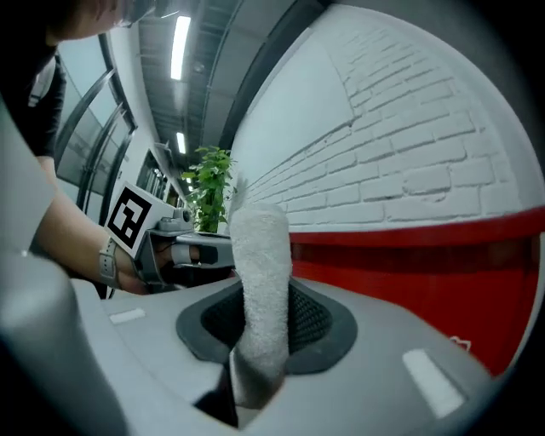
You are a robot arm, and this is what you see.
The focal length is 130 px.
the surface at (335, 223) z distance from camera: 40.0 cm
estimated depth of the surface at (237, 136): 267.5 cm
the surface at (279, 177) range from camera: 76.2 cm
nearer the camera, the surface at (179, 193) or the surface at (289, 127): the surface at (289, 127)
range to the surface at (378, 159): 29.2 cm
